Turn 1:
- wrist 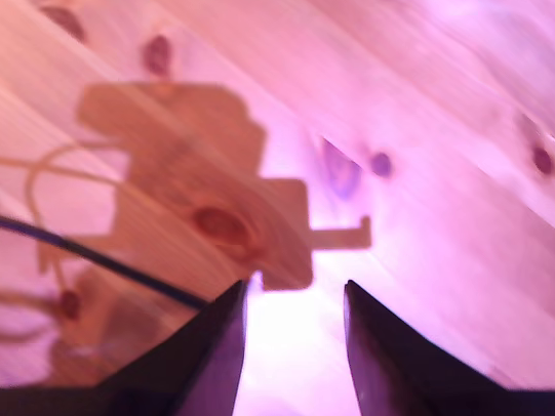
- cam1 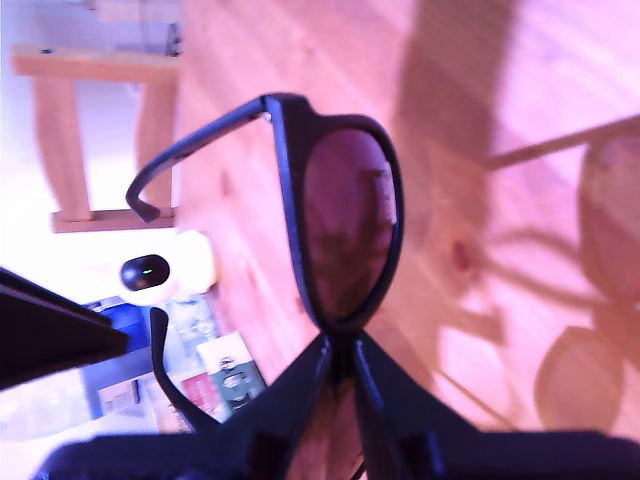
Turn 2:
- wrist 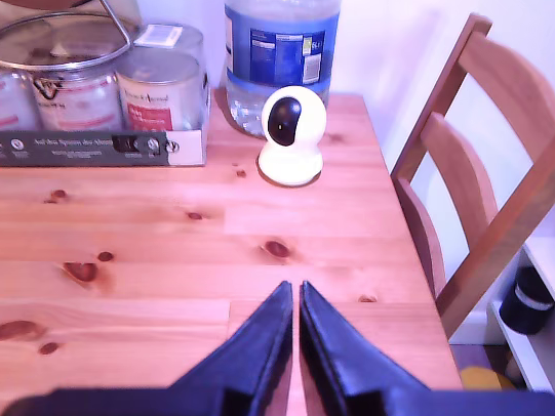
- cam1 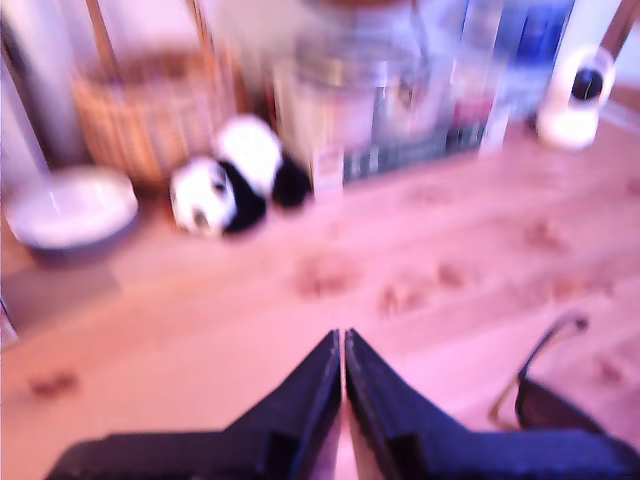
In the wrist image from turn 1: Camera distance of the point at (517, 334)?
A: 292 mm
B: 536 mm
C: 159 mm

A

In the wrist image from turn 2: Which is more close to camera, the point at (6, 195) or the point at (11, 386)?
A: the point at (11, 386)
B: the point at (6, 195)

A

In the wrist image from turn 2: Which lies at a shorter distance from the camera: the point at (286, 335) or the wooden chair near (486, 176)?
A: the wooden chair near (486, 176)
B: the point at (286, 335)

B

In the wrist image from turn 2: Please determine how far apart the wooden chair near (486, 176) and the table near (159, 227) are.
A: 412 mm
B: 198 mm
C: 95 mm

A

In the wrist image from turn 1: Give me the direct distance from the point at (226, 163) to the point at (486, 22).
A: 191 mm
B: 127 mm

A

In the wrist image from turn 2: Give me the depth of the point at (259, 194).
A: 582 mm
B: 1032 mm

A

